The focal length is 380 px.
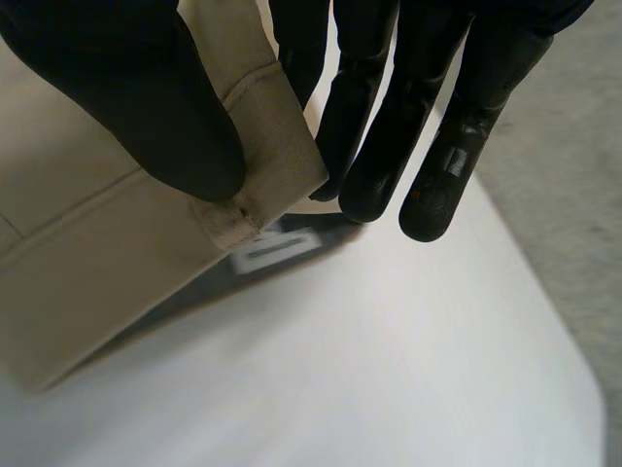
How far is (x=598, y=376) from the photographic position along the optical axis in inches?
22.76

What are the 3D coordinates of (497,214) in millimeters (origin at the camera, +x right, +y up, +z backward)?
(302, 25, -609)

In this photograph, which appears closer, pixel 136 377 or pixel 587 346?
pixel 136 377

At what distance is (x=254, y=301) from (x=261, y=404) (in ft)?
0.261

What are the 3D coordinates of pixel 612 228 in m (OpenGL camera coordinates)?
(0.423, 0.003, -0.526)

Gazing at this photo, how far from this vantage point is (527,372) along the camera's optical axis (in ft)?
1.615

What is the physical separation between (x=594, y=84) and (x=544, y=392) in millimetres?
412

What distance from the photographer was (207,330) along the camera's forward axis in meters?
0.290

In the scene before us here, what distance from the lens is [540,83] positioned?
538 mm

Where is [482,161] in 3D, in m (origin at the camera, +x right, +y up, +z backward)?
(0.279, 0.109, -0.609)

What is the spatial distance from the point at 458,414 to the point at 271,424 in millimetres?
220

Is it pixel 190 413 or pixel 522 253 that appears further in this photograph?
pixel 522 253

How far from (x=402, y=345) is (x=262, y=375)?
6.33 inches

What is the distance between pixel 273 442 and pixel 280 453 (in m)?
0.010

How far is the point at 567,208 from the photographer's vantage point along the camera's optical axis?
553mm

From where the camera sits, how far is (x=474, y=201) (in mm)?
581

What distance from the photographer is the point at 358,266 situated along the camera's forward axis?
40.0 centimetres

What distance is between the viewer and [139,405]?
0.250m

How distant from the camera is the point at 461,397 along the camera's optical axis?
41.2 cm

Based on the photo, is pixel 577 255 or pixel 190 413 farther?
pixel 577 255

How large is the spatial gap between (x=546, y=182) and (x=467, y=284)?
0.215 metres
